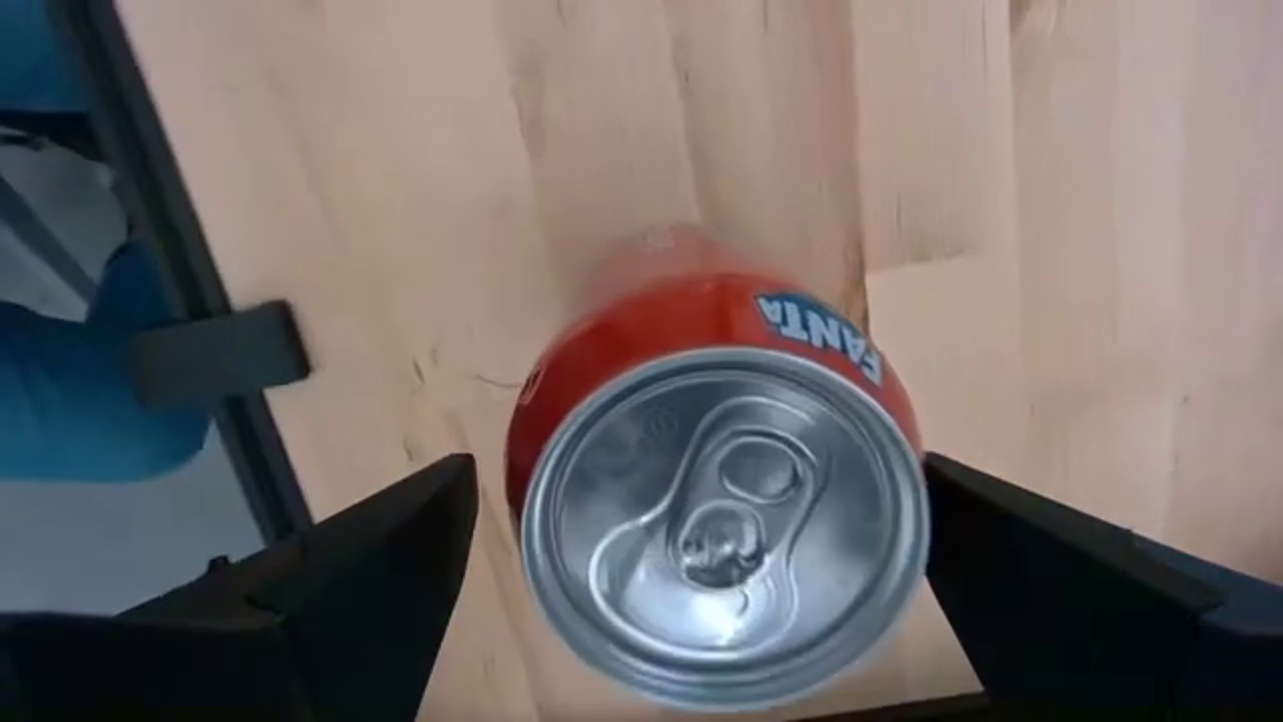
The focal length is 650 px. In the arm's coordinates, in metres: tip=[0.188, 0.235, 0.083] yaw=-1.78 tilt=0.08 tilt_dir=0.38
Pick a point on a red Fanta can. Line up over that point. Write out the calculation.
Red Fanta can: pixel (722, 504)
Where the gripper would land: (697, 475)
Error right in the picture ≈ 0.003 m
Error up in the picture ≈ 0.007 m (measured in the arm's xy plane; from this camera angle, the point appears below the landing spot)
Picture right, in the arm's axes = (cos(yaw), sin(yaw)) = (cos(-1.78), sin(-1.78)) = (-0.208, -0.978)
Picture up, in the arm's axes = (-sin(yaw), cos(yaw)) = (0.978, -0.208)
Move = error right * picture right + error up * picture up = 0.003 * (-0.208, -0.978) + 0.007 * (0.978, -0.208) = (0.006, -0.004) m
New position = tip + move = (0.188, 0.235) + (0.006, -0.004) = (0.194, 0.231) m
Length of the move = sqrt(0.006^2 + (-0.004)^2) = 0.007 m
Lined up already (within 0.02 m)? 0.007 < 0.02, so yes
